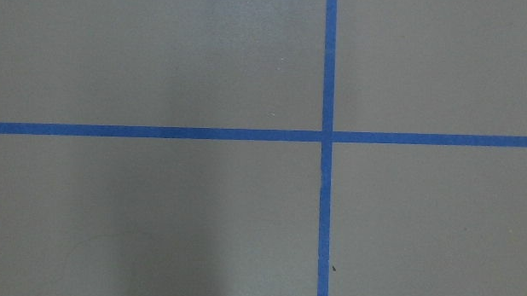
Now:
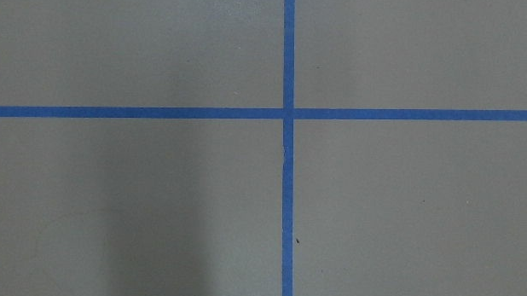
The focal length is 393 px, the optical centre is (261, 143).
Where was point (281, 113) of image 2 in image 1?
[320, 136]
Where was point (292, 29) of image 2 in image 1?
[332, 50]
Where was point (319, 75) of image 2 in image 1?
[359, 97]
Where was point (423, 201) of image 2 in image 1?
[465, 231]
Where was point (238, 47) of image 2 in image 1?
[277, 67]
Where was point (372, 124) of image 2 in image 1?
[413, 150]
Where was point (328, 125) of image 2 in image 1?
[368, 149]
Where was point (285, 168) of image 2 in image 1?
[322, 192]
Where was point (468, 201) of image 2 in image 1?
[511, 232]
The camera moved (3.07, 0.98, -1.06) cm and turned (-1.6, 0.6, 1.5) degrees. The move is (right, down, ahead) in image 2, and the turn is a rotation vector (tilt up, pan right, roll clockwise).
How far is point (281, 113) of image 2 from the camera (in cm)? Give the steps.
Match in image 1: (320, 136)
Lens distortion: small
Corrected for the turn = (320, 136) rotated by (1.6, -0.6, -1.5) degrees = (316, 124)
Disparity in x = 316 - 281 = 35 px
Pixels from centre = 316 - 261 = 55 px
Depth = (focal length × move right - pixels from centre × move ahead) / disparity = (393 × 3.07 - 55 × (-1.06)) / 35 = (1206.51 - (-58.3)) / 35 = 1264.81 / 35 = 36.1 cm
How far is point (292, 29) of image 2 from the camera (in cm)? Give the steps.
Match in image 1: (332, 50)
Lens distortion: small
Corrected for the turn = (332, 50) rotated by (1.6, -0.6, -1.5) degrees = (326, 37)
Disparity in x = 326 - 292 = 34 px
Pixels from centre = 326 - 261 = 65 px
Depth = (focal length × move right - pixels from centre × move ahead) / disparity = (393 × 3.07 - 65 × (-1.06)) / 34 = (1206.51 - (-68.9)) / 34 = 1275.41 / 34 = 37.5 cm
